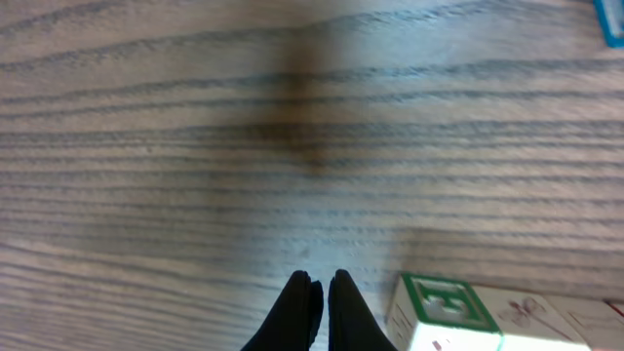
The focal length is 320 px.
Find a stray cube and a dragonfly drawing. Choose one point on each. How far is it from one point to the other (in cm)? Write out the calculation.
Stray cube: pixel (441, 321), depth ≈ 11.1 cm
Dragonfly drawing: pixel (527, 311), depth ≈ 12.3 cm
Gap across the image ≈ 3.9 cm
Depth gap = 12.3 - 11.1 = 1.2 cm
Straight-line distance = √(gap across the image² + depth gap²) = √(3.9² + 1.2²) = 4.1 cm
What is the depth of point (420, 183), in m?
0.12
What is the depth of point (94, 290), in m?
0.14
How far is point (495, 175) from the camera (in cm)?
12.1
